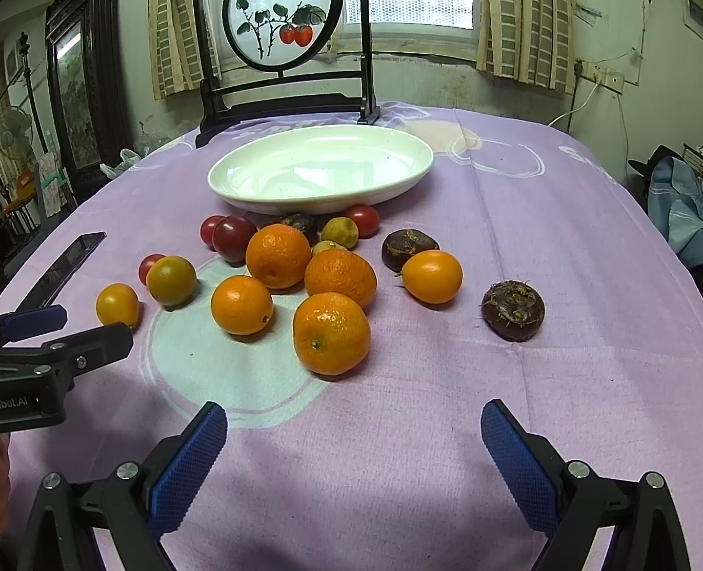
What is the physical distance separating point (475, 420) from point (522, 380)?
4.0 cm

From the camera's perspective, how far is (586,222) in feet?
0.891

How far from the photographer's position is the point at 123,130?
1192 millimetres

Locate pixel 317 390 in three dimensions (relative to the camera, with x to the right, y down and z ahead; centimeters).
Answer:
(-1.8, 5.6, 16.3)

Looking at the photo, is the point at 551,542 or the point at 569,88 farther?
the point at 569,88

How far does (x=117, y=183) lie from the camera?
0.448 m

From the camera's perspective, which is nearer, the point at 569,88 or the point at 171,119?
the point at 569,88

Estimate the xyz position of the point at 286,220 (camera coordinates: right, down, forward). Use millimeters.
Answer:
(-53, -54, 254)

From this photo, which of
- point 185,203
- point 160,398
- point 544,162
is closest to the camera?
point 160,398

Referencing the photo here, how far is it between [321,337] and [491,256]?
0.163 m

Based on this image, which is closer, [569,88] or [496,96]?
[569,88]

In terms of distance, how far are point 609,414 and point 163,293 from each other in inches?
12.04

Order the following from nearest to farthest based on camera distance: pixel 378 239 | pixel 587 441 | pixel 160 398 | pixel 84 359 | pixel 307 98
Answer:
pixel 84 359, pixel 587 441, pixel 160 398, pixel 378 239, pixel 307 98

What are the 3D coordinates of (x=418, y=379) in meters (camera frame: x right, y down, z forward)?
(0.036, 0.051, 0.163)

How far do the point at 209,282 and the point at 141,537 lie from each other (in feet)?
0.709

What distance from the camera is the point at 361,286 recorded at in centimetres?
18.2

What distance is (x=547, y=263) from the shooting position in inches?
8.94

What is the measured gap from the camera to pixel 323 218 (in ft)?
0.896

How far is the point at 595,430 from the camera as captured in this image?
0.402 ft

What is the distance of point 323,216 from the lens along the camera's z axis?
0.274 m

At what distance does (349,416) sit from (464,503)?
0.072m

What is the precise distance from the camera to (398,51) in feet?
2.961

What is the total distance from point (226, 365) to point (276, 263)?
72 mm
